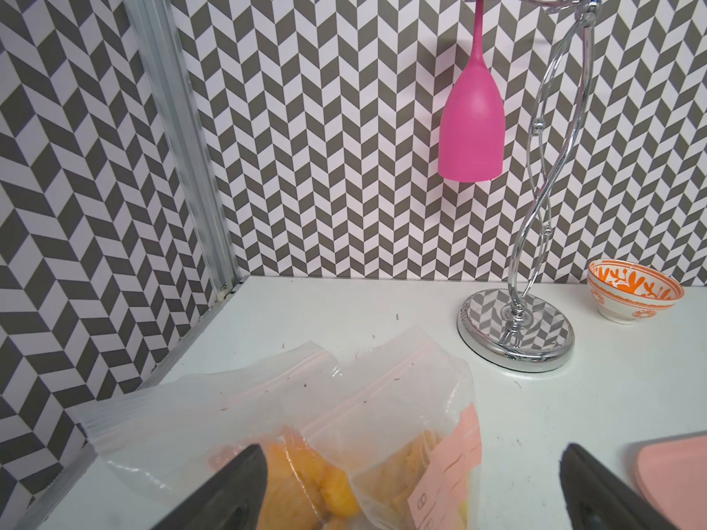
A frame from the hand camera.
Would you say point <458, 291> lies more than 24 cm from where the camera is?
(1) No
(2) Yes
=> (2)
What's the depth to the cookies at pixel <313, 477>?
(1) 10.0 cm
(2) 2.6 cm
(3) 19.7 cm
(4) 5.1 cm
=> (3)
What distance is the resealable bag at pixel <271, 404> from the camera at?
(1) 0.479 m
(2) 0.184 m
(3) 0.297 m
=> (3)
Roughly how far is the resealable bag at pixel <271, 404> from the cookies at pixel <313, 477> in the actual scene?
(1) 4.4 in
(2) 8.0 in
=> (1)
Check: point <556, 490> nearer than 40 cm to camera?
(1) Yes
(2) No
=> (1)
